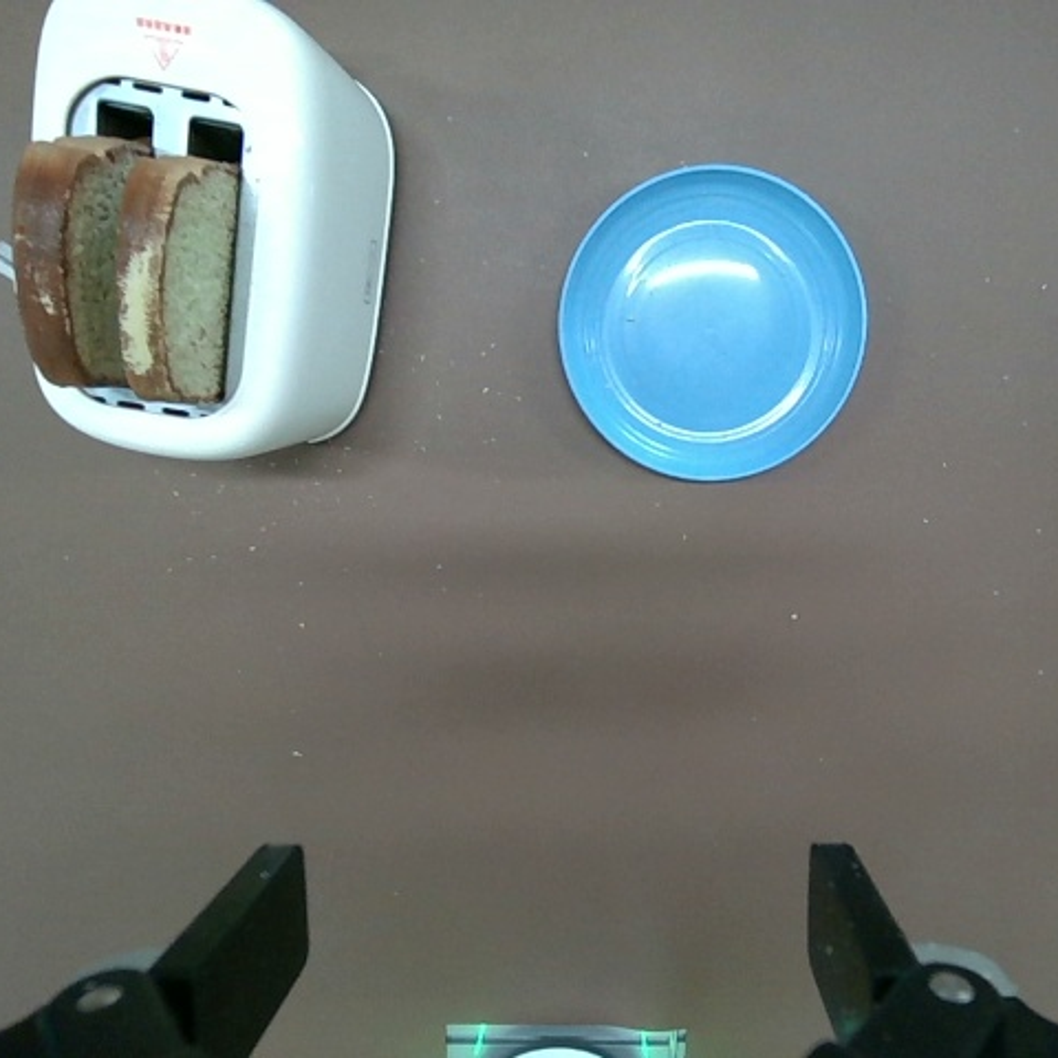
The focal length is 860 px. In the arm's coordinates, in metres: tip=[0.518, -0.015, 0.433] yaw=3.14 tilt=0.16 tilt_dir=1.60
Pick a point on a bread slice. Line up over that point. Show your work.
Bread slice: at (181, 199)
Where the gripper would land: (594, 474)
Gap right in the image ≈ -0.160 m
Gap up in the image ≈ 0.155 m
Image right, in the arm's axes = (cos(yaw), sin(yaw)) = (cos(3.14), sin(3.14)) = (-1.000, 0.002)
Image up, in the arm's axes = (-sin(yaw), cos(yaw)) = (-0.002, -1.000)
Move = gap right · image right + gap up · image up = -0.160 · (-1.000, 0.002) + 0.155 · (-0.002, -1.000) = (0.160, -0.155) m
Target = tip + move = (0.518, -0.015) + (0.160, -0.155) = (0.678, -0.170) m
Length of the move = √(0.160² + (-0.155)²) = 0.223 m
Lined up already (within 0.02 m)? 0.223 ≥ 0.02, so no
